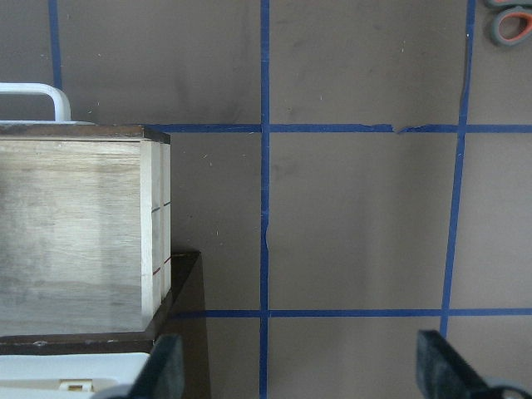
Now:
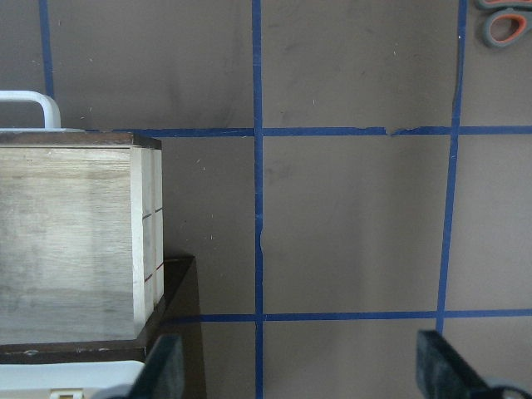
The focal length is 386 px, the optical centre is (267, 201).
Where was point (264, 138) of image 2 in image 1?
[271, 134]
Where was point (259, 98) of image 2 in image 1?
[267, 94]
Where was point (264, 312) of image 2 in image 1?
[269, 308]
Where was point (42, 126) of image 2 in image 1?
[53, 119]
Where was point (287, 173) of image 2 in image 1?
[293, 169]
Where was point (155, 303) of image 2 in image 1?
[162, 297]
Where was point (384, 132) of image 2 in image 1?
[391, 129]
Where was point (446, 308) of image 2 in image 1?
[451, 307]
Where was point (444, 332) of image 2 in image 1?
[448, 331]
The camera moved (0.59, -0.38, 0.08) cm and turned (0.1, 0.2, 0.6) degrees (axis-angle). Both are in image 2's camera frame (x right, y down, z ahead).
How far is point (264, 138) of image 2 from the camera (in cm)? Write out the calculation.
Match in image 1: (271, 134)
Lens distortion: small
Without the rotation = (271, 134) rotated by (-0.1, -0.2, -0.6) degrees = (269, 135)
Parallax in x = 269 - 264 = 5 px, too small to triangulate
Depth by eye ~ 46.4 cm
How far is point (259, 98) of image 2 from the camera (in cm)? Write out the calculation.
Match in image 1: (267, 94)
Lens distortion: small
Without the rotation = (267, 94) rotated by (-0.1, -0.2, -0.6) degrees = (265, 95)
Parallax in x = 265 - 259 = 6 px, too small to triangulate
Depth by eye ~ 45.6 cm
